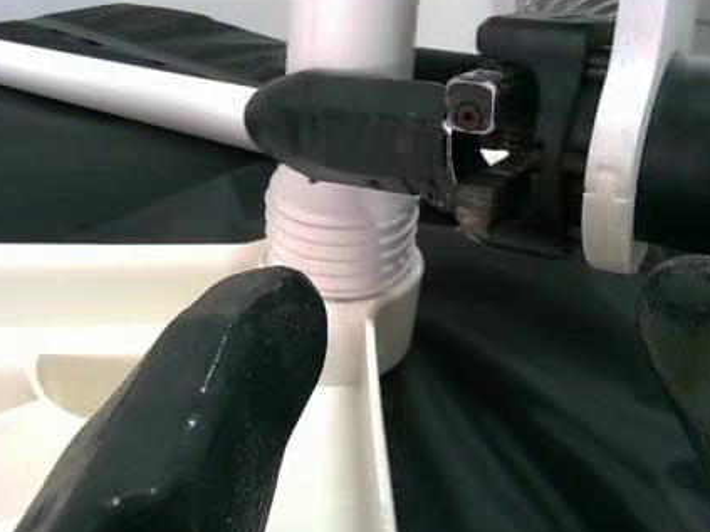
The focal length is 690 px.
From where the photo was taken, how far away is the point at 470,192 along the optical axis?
14.3cm

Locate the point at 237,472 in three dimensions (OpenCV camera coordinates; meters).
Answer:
(-0.011, 0.020, 0.069)

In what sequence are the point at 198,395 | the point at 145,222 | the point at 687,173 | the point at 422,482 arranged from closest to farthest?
the point at 198,395, the point at 687,173, the point at 422,482, the point at 145,222

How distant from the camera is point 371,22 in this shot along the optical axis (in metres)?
0.164

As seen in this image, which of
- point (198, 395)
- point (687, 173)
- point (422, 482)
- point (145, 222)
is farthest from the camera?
point (145, 222)

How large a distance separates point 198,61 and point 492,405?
0.321 meters

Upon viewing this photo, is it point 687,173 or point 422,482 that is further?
point 422,482

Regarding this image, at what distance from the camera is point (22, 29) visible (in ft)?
1.572

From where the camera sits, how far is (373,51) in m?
0.167

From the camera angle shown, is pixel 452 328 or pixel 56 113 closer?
pixel 452 328

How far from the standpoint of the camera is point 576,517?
6.78 inches

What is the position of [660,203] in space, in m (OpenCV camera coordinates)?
(0.060, -0.012, 0.128)

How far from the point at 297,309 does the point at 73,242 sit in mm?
199

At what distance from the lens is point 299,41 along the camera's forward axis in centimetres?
17.3

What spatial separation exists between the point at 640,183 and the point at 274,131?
8.8cm

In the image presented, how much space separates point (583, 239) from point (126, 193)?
0.217 m

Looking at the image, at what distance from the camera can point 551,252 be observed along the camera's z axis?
0.506ft

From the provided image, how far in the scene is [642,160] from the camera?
128 mm

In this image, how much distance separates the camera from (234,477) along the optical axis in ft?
0.224

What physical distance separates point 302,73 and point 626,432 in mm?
137

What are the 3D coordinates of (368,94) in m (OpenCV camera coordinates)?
(0.003, -0.038, 0.152)

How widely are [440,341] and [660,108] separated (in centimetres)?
12.3
